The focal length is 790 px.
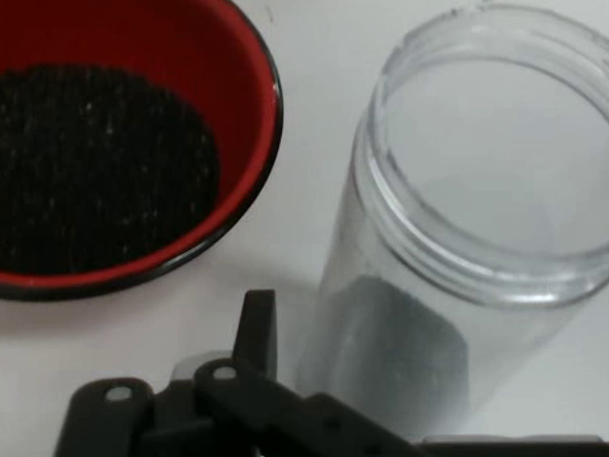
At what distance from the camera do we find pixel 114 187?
12.00 inches

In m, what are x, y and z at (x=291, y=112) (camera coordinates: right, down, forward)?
(-0.006, -0.054, 0.372)

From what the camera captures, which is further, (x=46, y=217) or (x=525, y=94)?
(x=46, y=217)

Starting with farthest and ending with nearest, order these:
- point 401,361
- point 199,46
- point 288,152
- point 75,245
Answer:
point 288,152 > point 199,46 > point 75,245 > point 401,361

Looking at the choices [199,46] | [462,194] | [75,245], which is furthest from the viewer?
[199,46]

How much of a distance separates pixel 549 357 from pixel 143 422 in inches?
9.33

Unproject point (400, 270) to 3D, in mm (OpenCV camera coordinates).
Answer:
(20, 9, 166)

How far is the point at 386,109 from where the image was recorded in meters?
0.155

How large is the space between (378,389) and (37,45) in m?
0.217

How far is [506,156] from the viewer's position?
15.6 centimetres

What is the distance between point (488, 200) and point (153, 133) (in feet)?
0.665

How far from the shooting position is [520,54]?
16.1cm

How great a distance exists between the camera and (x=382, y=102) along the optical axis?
15.5cm

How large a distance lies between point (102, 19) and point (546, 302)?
0.250 meters

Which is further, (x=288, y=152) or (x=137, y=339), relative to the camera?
(x=288, y=152)

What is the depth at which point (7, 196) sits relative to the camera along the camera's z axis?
297 mm

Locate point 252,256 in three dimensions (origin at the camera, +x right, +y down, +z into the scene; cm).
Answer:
(-2.2, 1.2, 33.5)

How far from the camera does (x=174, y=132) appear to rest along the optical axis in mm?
332

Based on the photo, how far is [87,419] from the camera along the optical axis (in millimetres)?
122

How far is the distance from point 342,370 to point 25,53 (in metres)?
0.203

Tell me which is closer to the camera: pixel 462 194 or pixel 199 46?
pixel 462 194

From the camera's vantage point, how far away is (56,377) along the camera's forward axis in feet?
0.997

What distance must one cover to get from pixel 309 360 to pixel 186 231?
70 millimetres
